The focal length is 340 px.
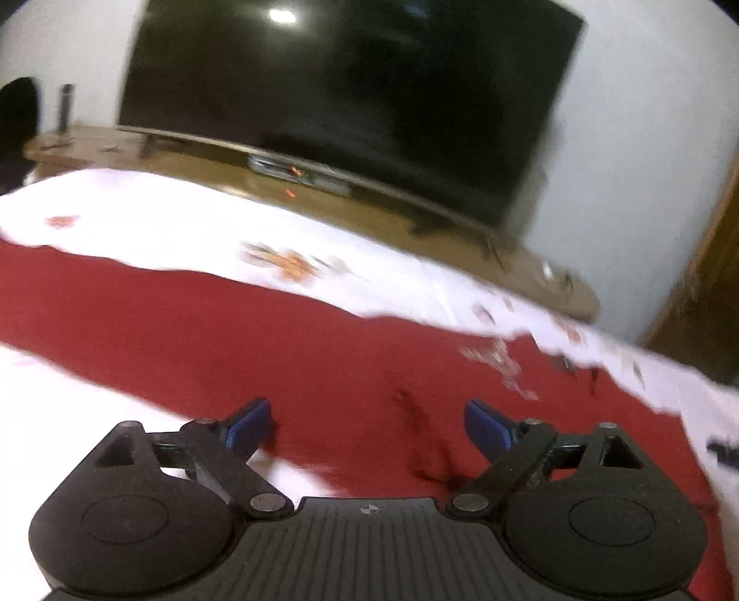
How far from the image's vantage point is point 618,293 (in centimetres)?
114.3

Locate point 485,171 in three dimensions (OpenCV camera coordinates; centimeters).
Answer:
(26.7, -34.7, 74.7)

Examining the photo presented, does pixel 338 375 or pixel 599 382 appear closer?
pixel 338 375

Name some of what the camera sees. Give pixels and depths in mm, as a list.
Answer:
- large dark TV [342,93]: 669 mm
- floral white bedsheet [152,222]: 251 mm
- red knitted garment [286,351]: 195 mm
- low wooden cabinet [323,194]: 777 mm

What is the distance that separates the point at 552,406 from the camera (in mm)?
245

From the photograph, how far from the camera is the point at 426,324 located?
11.08 inches

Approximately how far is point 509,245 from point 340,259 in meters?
0.811

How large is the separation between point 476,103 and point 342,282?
0.642m

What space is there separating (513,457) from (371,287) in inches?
8.97

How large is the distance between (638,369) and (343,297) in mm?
452

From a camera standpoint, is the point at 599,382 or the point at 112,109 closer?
the point at 599,382

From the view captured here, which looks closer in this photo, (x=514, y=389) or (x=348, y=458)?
(x=348, y=458)

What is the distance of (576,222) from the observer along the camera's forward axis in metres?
1.027

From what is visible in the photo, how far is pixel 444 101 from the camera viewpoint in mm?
663

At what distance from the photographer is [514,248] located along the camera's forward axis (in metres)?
0.976

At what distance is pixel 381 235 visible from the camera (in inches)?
26.86

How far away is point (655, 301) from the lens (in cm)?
113.2

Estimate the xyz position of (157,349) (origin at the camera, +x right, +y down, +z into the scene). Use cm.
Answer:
(-11.3, 1.6, 15.8)
